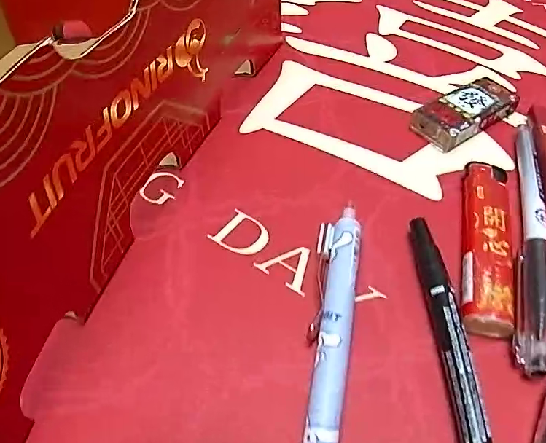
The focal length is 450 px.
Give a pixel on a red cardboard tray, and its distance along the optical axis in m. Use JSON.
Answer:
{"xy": [76, 177], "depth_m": 0.127}

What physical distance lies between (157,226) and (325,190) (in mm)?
67

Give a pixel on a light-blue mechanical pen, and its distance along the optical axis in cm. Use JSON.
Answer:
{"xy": [324, 380], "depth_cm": 11.9}

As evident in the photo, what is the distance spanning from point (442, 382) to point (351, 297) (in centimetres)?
3.9

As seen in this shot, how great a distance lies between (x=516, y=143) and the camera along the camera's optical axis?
0.619 feet

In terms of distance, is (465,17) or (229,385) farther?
(465,17)

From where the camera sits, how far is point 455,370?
4.71 inches

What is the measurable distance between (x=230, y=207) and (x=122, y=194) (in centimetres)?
4.3

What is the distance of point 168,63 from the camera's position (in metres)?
0.158

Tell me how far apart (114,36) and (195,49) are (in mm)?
52

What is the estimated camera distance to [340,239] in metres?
0.151

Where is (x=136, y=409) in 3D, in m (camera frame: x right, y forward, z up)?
(-0.043, 0.125, -0.056)

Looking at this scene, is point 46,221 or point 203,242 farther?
point 203,242

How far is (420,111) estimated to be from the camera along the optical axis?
0.195m

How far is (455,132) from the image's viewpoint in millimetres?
186

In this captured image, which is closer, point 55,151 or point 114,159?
point 55,151

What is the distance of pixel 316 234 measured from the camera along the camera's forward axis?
16.3 centimetres

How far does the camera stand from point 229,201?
0.583 ft

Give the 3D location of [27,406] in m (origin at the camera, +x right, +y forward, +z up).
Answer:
(-0.086, 0.127, -0.058)
